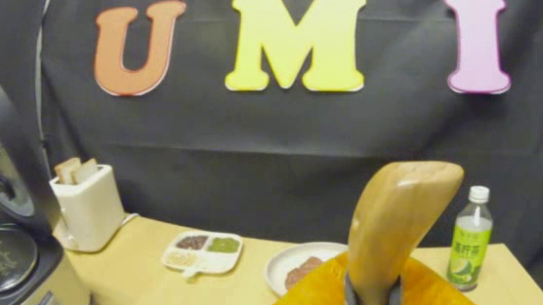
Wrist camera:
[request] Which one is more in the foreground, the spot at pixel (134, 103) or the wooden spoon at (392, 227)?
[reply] wooden spoon at (392, 227)
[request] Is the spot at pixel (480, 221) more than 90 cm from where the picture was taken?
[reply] Nope.
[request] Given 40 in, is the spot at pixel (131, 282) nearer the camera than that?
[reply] Yep.
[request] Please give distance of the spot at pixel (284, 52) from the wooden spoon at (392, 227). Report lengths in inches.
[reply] 28
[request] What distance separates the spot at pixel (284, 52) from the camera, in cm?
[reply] 74
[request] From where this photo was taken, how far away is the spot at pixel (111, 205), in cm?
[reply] 70
